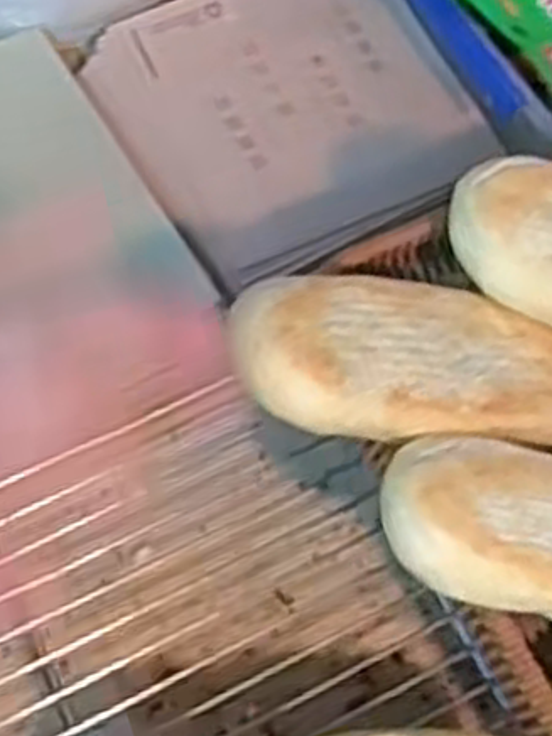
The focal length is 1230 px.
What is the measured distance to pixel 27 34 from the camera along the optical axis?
2.002ft

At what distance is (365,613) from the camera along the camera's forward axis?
1.772ft

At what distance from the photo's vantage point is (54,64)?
2.021 feet

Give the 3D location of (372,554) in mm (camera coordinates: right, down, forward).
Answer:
(41, 81, 548)

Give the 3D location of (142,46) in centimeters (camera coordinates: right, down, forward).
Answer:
(-6.9, -16.6, 62.4)

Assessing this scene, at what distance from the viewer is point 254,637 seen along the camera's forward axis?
52.5 centimetres

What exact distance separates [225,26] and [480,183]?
0.722ft

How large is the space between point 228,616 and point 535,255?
197 mm

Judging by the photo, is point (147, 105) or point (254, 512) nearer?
point (254, 512)

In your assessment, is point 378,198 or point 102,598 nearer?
point 102,598

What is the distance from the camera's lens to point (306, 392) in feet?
1.393

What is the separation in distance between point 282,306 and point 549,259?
11.3 cm

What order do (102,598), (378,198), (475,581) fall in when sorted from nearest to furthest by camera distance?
(475,581) < (102,598) < (378,198)

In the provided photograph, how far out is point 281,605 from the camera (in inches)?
20.87

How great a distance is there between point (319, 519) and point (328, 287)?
0.142m

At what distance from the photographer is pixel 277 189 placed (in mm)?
598

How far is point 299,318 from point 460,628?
0.476ft

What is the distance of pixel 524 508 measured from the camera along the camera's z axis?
1.417 feet

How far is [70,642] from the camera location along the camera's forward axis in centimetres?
51.5

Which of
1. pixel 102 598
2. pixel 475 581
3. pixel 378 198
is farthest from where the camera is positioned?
pixel 378 198

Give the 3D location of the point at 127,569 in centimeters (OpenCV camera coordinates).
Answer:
(-6.4, 8.6, 52.6)

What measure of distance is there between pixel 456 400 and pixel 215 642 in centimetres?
15.7

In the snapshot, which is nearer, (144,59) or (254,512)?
(254,512)
